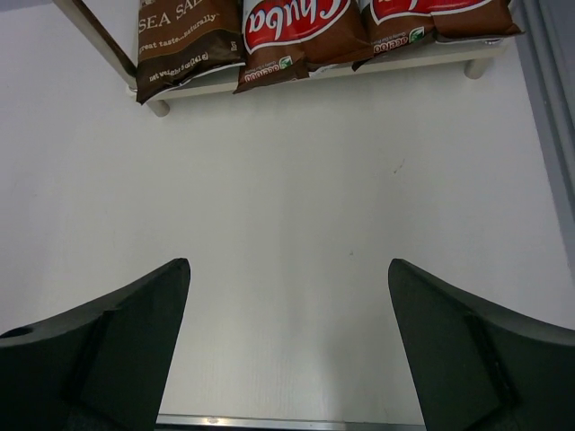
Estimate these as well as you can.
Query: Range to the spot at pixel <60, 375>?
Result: 0.068 m
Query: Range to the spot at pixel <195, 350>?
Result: 0.432 m
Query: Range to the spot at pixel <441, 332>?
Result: 0.096 m
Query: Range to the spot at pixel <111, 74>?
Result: 0.591 m
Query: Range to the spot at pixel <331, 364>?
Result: 0.401 m
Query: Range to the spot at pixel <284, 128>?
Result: 0.502 m
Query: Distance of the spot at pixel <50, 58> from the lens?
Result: 0.628 m
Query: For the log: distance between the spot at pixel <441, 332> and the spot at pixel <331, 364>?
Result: 0.333 m
